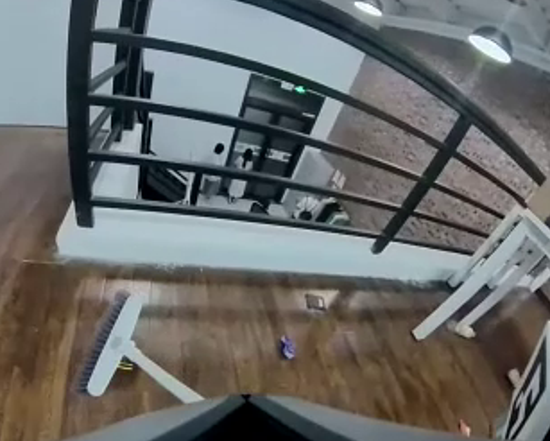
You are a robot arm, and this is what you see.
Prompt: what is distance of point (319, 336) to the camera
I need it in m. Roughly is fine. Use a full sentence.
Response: Measured from the camera, point (319, 336) is 1.00m away.

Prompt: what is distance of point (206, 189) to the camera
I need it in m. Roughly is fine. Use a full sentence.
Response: Measured from the camera, point (206, 189) is 5.64m away.

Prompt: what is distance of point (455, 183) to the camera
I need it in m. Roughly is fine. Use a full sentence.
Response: Measured from the camera, point (455, 183) is 4.06m away.

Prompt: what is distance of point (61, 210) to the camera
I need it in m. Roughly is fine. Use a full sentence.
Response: Measured from the camera, point (61, 210) is 1.02m away.

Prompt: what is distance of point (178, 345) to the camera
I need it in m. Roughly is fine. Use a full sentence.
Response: Measured from the camera, point (178, 345) is 0.75m away.

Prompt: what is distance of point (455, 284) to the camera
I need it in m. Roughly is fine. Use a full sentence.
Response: Measured from the camera, point (455, 284) is 1.76m away.

